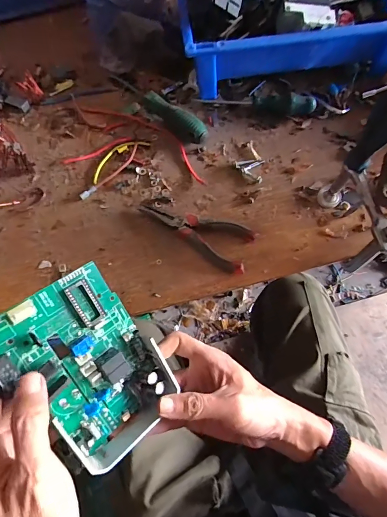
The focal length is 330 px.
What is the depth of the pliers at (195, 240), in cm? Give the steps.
Edges: (140, 205), (252, 241)
True size across the line of sight: about 14.8 cm
Apparent size = sqrt((252 - 140)^2 + (241 - 205)^2) = 118 px
Depth = focal length * true size / apparent size = 330 * 14.8 / 118 = 41.4 cm
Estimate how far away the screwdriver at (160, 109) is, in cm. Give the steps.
Edges: (115, 75), (192, 144)
True size across the line of sight: about 14.5 cm
Apparent size = sqrt((192 - 115)^2 + (144 - 75)^2) = 103 px
Depth = focal length * true size / apparent size = 330 * 14.5 / 103 = 46.5 cm
